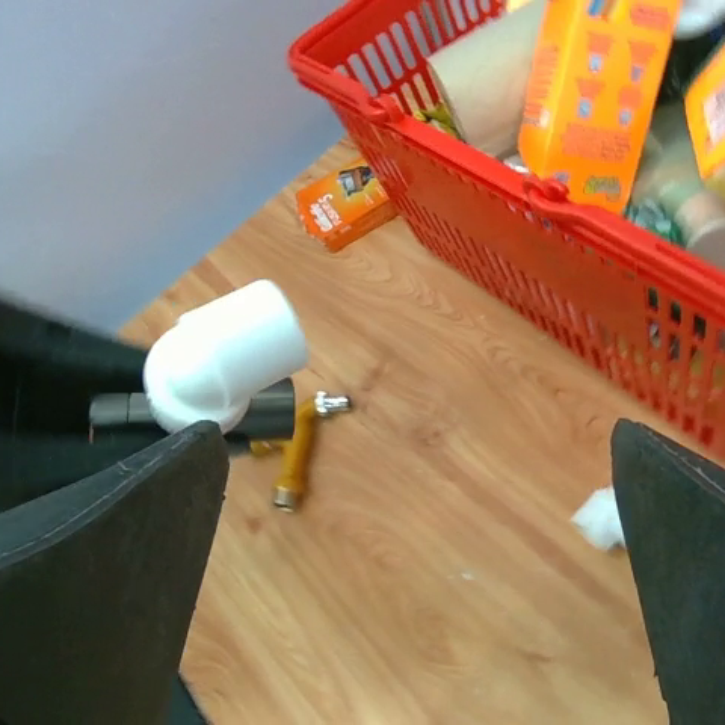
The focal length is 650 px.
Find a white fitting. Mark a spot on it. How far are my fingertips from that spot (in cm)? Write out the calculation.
Where the fingertips would meet: pixel (393, 437), depth ≈ 14.9 cm
White fitting: pixel (231, 348), depth ≈ 20.6 cm
Forward = object depth - fingertip depth = 20.6 - 14.9 = 5.7 cm
Right of the fingertips ≈ -5.4 cm
Down from the fingertips ≈ -2.1 cm
Total distance = sqrt(forward^2 + right^2 + down^2) = sqrt(5.7^2 + (-5.4)^2 + (-2.1)^2) = 8.1 cm
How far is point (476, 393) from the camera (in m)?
0.572
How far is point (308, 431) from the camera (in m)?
0.587
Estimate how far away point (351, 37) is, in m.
0.529
